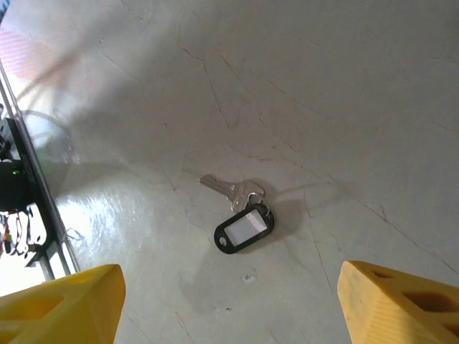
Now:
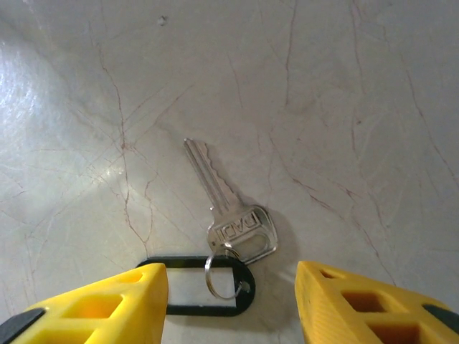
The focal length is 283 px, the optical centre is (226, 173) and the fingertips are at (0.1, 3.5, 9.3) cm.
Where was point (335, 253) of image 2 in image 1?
[284, 177]
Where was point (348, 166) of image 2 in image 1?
[267, 135]
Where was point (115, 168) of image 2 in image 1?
[175, 201]
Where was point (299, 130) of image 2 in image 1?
[239, 134]
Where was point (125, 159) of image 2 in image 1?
[177, 194]
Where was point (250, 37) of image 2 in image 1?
[200, 108]
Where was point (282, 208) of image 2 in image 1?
[251, 173]
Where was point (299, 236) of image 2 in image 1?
[267, 180]
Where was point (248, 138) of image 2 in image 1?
[221, 151]
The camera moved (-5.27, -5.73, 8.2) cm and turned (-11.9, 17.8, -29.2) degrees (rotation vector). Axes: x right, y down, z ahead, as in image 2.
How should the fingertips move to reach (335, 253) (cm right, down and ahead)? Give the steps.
In image 1: (284, 177)
Lens distortion: small
Corrected for the turn = (284, 177) rotated by (11.9, -17.8, 29.2) degrees = (204, 126)
Shift in x = 204 - 335 = -131 px
Pixels from centre = 204 - 226 = -22 px
Depth = (focal length · move right - pixels from centre · move ahead) / shift = (283 · (-5.27) - (-22) · 8.2) / (-131) = (-1491.41 - (-180.4)) / (-131) = -1311.01 / (-131) = 10.0 cm
Right of the camera = (x - centre x) · depth / focal length = (335 - 226) · 10.0 / 283 = 3.9 cm
Down from the camera = (y - centre y) · depth / focal length = (253 - 173) · 10.0 / 283 = 2.8 cm
From the fingertips = (right, down, depth) - fingertips = (3.9, 2.8, 10.0) - (0.1, 3.5, 9.3) = (3.8, -0.7, 0.7) cm
Between the fingers? maybe
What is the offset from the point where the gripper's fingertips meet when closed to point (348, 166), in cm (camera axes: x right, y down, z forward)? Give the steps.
In image 1: (267, 135)
Lens distortion: small
Corrected for the turn = (267, 135) rotated by (11.9, -17.8, 29.2) degrees = (211, 79)
Shift in x = 211 - 348 = -137 px
Pixels from centre = 211 - 226 = -15 px
Depth = (focal length · move right - pixels from centre · move ahead) / shift = (283 · (-5.27) - (-15) · 8.2) / (-137) = (-1491.41 - (-123)) / (-137) = -1368.41 / (-137) = 10.0 cm
Right of the camera = (x - centre x) · depth / focal length = (348 - 226) · 10.0 / 283 = 4.3 cm
Down from the camera = (y - centre y) · depth / focal length = (166 - 173) · 10.0 / 283 = -0.2 cm
From the fingertips = (right, down, depth) - fingertips = (4.3, -0.2, 10.0) - (0.1, 3.5, 9.3) = (4.2, -3.7, 0.7) cm
Between the fingers? no
